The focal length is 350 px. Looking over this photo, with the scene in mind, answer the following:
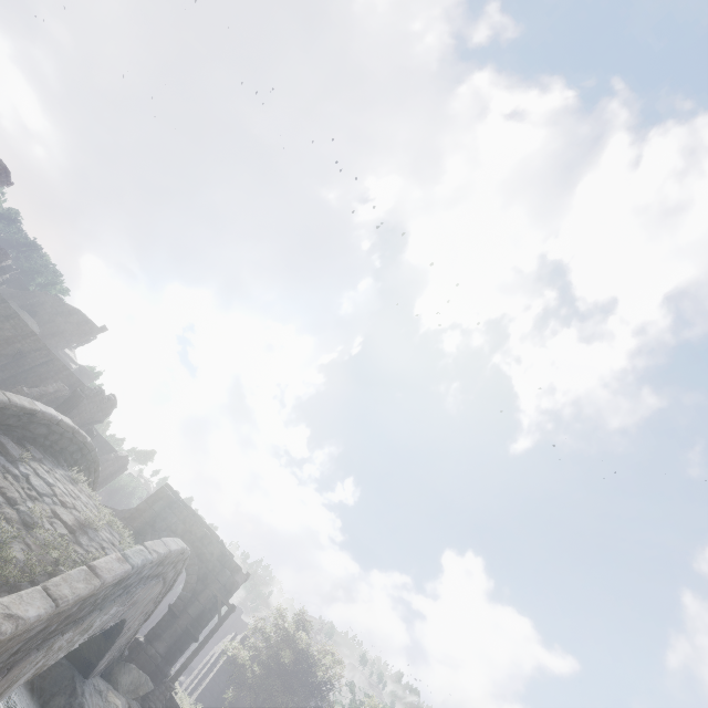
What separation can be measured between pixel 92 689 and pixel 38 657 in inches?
336

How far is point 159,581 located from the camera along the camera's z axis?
776 cm

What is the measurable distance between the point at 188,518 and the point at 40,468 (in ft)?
56.2

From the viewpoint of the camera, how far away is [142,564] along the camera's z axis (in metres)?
5.46

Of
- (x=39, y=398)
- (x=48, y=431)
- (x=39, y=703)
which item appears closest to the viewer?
(x=48, y=431)

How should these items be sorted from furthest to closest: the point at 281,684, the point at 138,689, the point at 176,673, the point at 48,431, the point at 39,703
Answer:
the point at 281,684
the point at 176,673
the point at 138,689
the point at 39,703
the point at 48,431

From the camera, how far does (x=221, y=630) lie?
59719mm

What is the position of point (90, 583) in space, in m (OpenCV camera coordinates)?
(-3.21, 2.79, 4.30)

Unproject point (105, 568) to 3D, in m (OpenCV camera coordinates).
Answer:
(-3.31, 2.85, 4.72)

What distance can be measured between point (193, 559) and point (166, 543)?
16741 mm

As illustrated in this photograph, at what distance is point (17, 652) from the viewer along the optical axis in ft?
12.6

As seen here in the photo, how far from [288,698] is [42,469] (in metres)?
26.8

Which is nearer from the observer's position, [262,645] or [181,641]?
[181,641]

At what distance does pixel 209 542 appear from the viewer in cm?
2098

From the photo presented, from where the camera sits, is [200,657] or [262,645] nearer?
[262,645]

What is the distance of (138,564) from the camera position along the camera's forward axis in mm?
5355

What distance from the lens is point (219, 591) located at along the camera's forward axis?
19.7 m

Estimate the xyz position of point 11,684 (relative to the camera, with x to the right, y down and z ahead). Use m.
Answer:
(-4.17, 4.03, 4.32)

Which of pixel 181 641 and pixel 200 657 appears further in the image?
pixel 200 657

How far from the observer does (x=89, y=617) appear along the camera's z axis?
5.12m

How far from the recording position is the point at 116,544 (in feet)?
22.7

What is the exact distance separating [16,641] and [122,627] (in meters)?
6.65

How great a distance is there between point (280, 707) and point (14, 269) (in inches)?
2959
